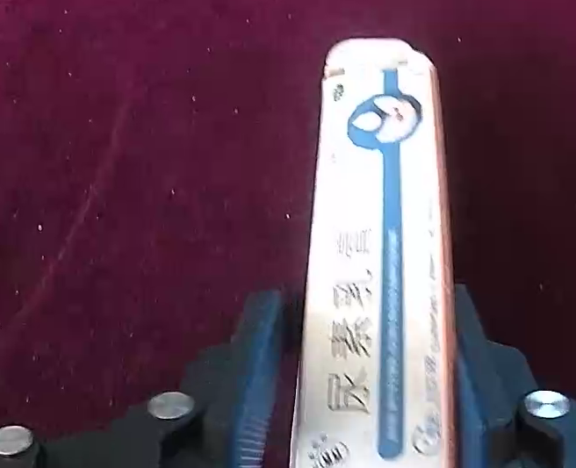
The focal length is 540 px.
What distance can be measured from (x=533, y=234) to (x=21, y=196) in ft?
0.508

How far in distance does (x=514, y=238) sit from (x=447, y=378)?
0.058 metres

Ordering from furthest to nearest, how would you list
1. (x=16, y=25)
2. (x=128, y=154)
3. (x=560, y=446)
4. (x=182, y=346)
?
(x=16, y=25)
(x=128, y=154)
(x=182, y=346)
(x=560, y=446)

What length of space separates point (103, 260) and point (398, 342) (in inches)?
3.47

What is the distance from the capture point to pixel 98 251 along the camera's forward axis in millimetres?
147

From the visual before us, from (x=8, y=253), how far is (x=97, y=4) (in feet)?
0.395

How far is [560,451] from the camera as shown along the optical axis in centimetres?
6.6

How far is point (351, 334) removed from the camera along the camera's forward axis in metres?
0.098

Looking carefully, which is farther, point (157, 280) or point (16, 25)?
point (16, 25)

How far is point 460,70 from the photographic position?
16.5 cm

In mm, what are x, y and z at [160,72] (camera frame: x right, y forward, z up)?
(-46, 180, 56)

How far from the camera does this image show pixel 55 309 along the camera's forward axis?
13.9cm

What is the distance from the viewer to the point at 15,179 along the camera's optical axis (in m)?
0.165

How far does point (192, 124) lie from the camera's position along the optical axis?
0.545 feet

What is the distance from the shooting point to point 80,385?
0.127 m

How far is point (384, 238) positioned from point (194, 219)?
0.061 meters

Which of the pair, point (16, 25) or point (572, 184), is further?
point (16, 25)

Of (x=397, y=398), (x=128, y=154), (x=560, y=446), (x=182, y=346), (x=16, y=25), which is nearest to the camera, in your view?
(x=560, y=446)

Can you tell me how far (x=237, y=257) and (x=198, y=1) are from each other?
0.385 feet

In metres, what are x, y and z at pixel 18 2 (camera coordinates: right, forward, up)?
(-0.135, 0.222, 0.107)

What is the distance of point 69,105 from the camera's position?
0.179 metres

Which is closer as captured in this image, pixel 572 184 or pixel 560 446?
pixel 560 446

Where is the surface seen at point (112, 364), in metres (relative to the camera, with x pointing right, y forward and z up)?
(-0.045, 0.129, -0.034)
